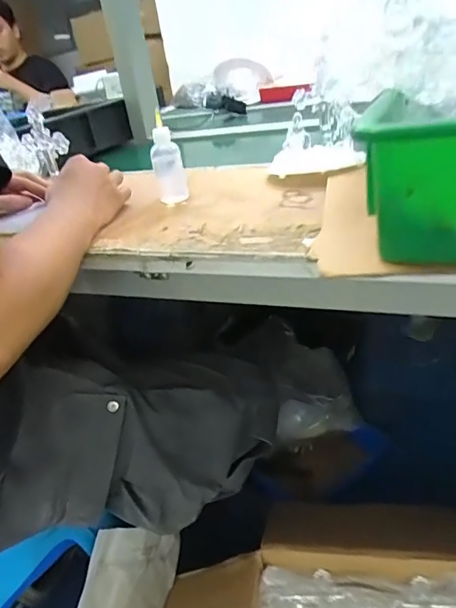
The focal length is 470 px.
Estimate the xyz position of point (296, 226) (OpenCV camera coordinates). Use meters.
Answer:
(0.066, -0.074, 0.454)

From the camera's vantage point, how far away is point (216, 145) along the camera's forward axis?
1154 millimetres

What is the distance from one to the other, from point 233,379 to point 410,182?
376mm

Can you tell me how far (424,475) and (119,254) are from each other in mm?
1161

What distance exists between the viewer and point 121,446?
1.687ft

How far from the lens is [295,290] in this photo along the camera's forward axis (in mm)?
422

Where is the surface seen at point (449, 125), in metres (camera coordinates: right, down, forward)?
(0.119, -0.096, 0.255)

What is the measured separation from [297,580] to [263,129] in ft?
2.862

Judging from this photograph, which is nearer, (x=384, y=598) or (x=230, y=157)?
(x=384, y=598)

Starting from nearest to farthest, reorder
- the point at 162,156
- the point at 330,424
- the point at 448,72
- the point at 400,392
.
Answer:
the point at 448,72
the point at 162,156
the point at 330,424
the point at 400,392

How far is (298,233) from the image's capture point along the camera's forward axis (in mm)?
442

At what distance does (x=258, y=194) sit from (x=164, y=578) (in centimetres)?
58.0

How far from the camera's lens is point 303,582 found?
0.665 metres

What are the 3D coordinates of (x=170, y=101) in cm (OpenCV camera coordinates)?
(-24.8, -87.6, 205.6)

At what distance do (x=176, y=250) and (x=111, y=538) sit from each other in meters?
0.396

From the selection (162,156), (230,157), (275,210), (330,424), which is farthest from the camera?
(230,157)

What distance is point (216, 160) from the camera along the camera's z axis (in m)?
1.183

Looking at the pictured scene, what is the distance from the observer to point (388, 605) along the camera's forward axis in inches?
24.59

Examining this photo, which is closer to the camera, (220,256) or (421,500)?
(220,256)

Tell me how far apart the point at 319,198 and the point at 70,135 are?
2.309ft

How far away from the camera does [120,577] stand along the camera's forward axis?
2.033 ft

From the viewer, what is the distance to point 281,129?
1.027 meters

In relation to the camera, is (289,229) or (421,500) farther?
(421,500)
